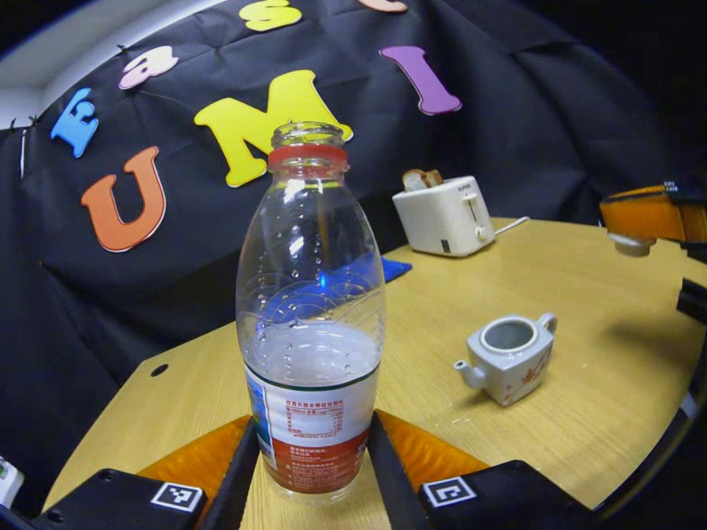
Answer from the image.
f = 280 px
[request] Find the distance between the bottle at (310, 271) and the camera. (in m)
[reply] 0.095
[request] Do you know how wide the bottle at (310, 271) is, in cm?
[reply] 5.7
